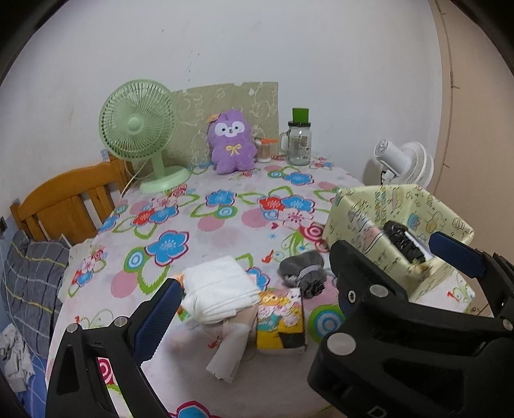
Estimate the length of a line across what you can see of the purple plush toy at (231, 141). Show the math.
Actual size ≈ 13.8 cm
Endpoints: (209, 146), (253, 137)
Size in pixels = √((253 − 209)² + (146 − 137)²) = 45 px
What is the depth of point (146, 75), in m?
0.439
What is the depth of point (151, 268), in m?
0.282
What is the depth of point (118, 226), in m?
0.383
